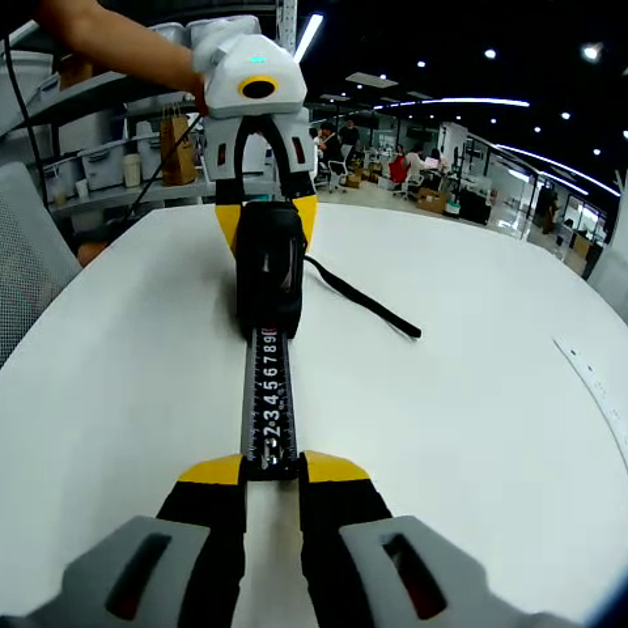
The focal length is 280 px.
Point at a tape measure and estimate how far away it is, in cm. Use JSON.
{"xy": [270, 450], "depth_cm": 11.9}
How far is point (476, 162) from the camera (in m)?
3.98
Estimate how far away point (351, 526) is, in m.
0.06
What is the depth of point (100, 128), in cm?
147.6
